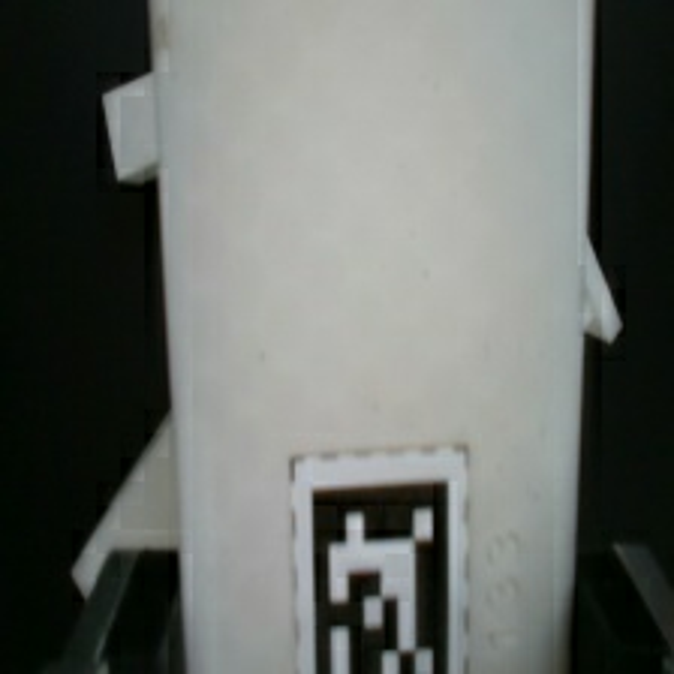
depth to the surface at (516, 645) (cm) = 7
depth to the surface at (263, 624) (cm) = 7
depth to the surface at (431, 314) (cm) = 6
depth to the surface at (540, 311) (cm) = 6
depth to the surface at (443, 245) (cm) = 6
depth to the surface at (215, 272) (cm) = 6
